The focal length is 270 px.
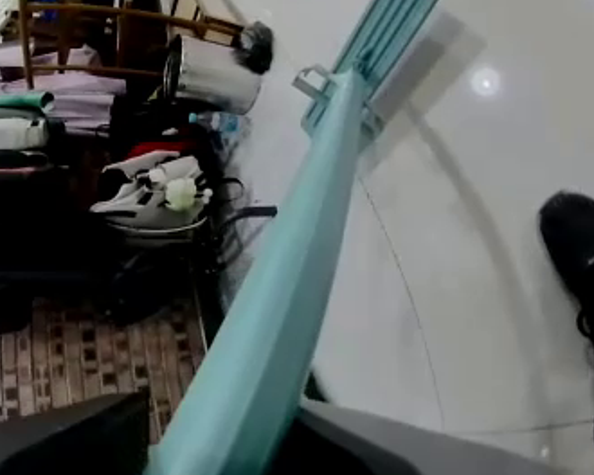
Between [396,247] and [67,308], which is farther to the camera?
[67,308]

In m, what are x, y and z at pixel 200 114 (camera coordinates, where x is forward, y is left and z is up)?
(0.797, 0.284, 0.401)

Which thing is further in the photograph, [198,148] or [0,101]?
[198,148]

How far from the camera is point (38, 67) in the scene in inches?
21.91

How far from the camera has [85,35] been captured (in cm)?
84.8

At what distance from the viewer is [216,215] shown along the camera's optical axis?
90.6cm

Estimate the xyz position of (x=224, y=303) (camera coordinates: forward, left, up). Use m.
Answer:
(1.052, 0.286, -0.267)

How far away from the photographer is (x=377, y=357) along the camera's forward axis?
21.42 inches

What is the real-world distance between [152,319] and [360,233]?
789mm

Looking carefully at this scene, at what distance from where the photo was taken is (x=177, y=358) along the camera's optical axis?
2.854ft

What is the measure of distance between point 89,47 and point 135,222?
90.0cm

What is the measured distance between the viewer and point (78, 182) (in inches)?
36.10

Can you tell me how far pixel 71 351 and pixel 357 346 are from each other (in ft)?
2.938

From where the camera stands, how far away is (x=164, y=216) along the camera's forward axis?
77.0 cm

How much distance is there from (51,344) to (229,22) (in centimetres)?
128.3

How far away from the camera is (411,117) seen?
50.5 centimetres

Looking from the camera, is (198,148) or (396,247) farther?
(198,148)
